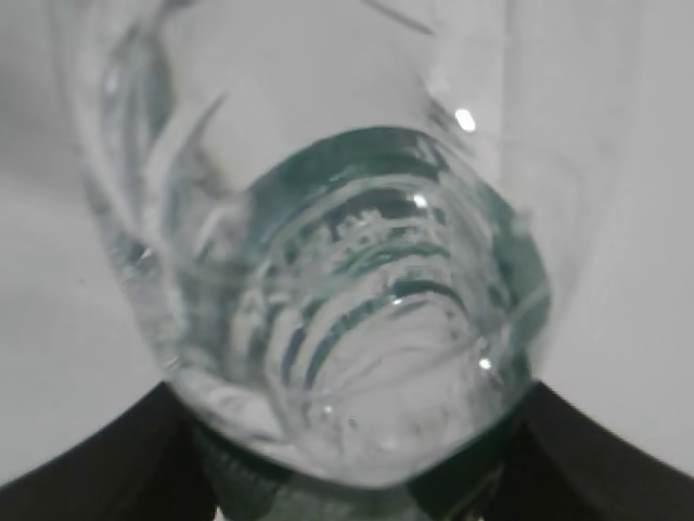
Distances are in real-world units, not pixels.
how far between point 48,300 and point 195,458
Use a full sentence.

Between point 48,300 and point 195,458, the distance is 13.2 cm.

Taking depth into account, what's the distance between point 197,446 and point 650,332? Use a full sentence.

Point 197,446 and point 650,332 are 35.8 cm apart.

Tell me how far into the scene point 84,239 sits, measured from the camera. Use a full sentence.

Point 84,239 is at a depth of 20.1 cm.

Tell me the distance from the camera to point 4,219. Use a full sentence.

In camera coordinates, point 4,219 has a depth of 18.2 cm.

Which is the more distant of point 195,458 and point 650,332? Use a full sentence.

Seen from the camera, of point 195,458 and point 650,332 the further one is point 650,332.

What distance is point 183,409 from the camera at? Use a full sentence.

From the lens, point 183,409 is about 8.5 cm away.

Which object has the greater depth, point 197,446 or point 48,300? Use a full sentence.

In this photo, of point 197,446 and point 48,300, the more distant one is point 48,300.

